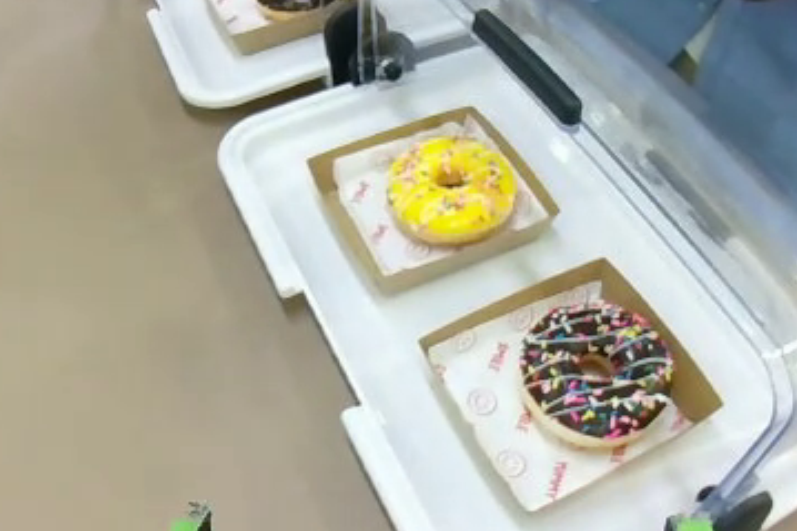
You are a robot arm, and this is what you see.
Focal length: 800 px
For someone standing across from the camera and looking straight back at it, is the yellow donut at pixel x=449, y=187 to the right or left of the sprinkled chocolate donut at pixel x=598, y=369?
Right.
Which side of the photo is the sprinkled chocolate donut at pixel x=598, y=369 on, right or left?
Right.
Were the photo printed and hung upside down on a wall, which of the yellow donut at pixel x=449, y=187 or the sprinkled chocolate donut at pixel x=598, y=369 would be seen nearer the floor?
The yellow donut.
